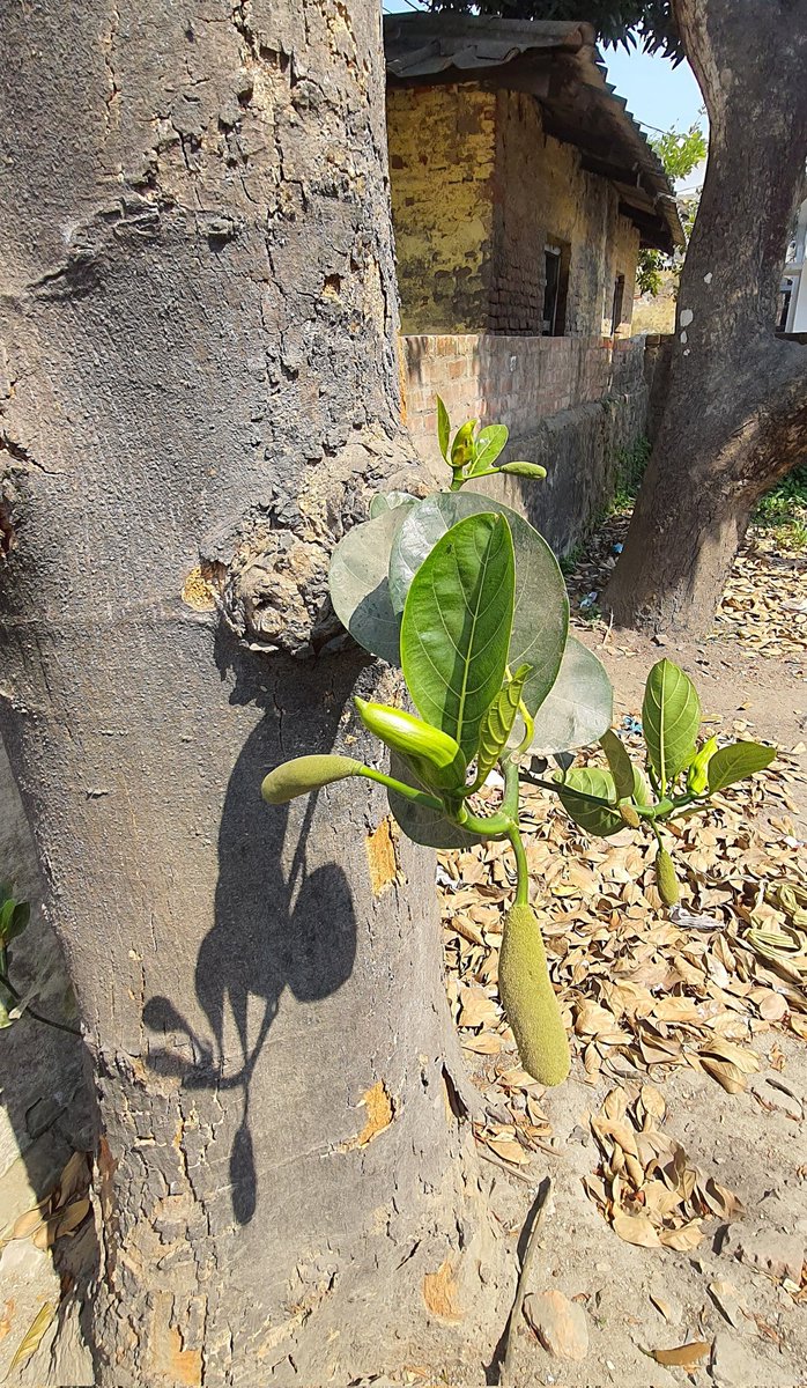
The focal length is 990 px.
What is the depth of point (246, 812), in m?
0.648
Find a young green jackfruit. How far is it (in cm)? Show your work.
Location: (531, 998)
Endpoints: (512, 907), (549, 1083)
Span in the image = sqrt((549 - 512)^2 + (1083 - 907)^2) = 180 px
Real span ≈ 8.0 cm
Depth = focal length * real span / span in the image = 990 * 8.0 / 180 = 44.0 cm
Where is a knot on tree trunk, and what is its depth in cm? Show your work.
Location: (303, 548)
Endpoints: (236, 634), (386, 437)
Span in the image = sqrt((386 - 236)^2 + (634 - 437)^2) = 248 px
Real span ≈ 14.2 cm
Depth = focal length * real span / span in the image = 990 * 14.2 / 248 = 56.7 cm
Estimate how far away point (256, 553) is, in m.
0.569
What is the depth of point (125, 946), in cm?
68.6
